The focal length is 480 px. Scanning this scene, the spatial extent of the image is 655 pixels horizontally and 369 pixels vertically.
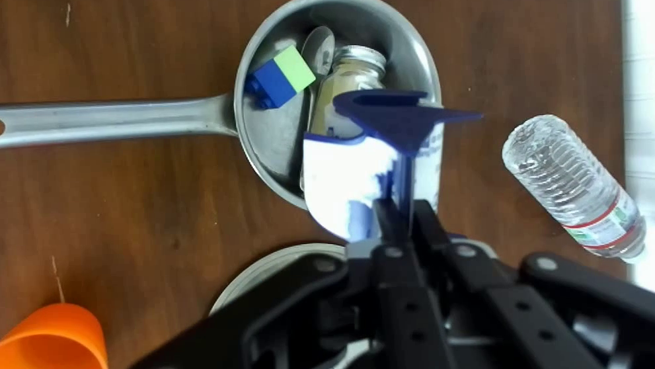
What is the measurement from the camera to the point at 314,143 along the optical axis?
182 millimetres

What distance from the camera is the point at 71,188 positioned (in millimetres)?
346

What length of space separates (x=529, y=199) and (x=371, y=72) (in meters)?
0.244

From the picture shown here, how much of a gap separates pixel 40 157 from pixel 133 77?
8.5 cm

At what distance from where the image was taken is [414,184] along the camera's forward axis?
0.531ft

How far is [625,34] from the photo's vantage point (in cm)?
54.9

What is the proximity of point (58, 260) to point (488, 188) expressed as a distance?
15.10 inches

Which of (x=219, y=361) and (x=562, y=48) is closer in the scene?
(x=219, y=361)

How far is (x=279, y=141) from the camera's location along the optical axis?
15.36 inches

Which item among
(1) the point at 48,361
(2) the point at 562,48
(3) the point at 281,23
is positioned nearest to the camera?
(3) the point at 281,23

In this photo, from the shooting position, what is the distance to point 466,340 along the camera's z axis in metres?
0.100

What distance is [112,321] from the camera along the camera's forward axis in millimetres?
365

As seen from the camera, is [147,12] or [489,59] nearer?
[147,12]

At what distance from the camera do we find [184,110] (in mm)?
292

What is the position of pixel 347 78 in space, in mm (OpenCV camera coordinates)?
(15, -80, 365)

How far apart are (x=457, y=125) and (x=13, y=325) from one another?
0.401 metres

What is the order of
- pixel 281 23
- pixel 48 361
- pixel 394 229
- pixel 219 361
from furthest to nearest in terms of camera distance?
1. pixel 48 361
2. pixel 281 23
3. pixel 394 229
4. pixel 219 361

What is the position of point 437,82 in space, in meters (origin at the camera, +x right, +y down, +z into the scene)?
(0.081, -0.075, 0.358)

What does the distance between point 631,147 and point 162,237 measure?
521 mm

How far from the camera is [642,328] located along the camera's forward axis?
0.102 metres

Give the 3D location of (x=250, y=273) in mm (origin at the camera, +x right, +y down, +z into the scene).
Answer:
(-63, 73, 397)

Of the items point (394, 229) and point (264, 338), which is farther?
point (394, 229)

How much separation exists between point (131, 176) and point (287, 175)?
0.119 meters
